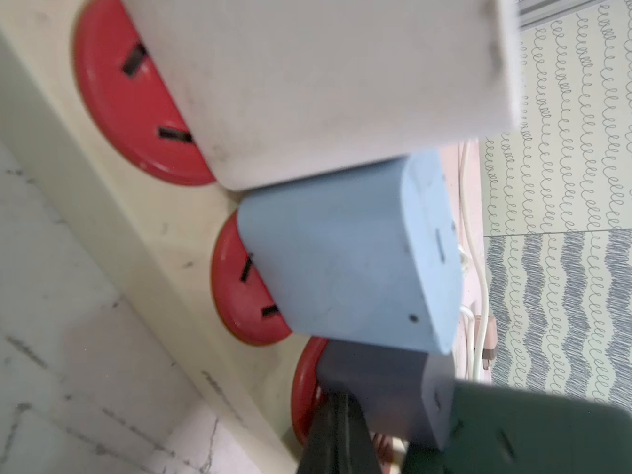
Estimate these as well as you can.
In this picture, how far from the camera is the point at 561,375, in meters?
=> 0.509 meters.
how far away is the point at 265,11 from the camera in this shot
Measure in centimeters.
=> 5.2 centimeters.
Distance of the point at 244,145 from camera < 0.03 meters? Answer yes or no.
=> No.
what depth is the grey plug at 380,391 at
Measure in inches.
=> 3.3 inches.
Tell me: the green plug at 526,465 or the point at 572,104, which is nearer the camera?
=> The green plug at 526,465.
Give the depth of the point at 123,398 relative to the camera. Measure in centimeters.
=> 8.5 centimeters.
